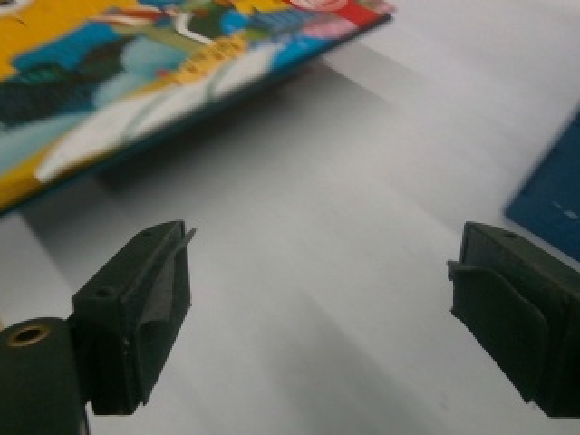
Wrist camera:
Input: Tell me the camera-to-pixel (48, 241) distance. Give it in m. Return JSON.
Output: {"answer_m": 0.161}
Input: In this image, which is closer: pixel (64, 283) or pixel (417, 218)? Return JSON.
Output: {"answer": "pixel (64, 283)"}
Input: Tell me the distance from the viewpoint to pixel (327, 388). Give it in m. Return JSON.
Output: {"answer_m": 0.131}
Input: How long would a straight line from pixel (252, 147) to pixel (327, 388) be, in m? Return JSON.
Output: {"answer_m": 0.120}
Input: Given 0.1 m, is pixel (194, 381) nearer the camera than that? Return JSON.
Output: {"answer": false}
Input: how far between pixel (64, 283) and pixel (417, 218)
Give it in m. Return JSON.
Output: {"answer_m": 0.148}
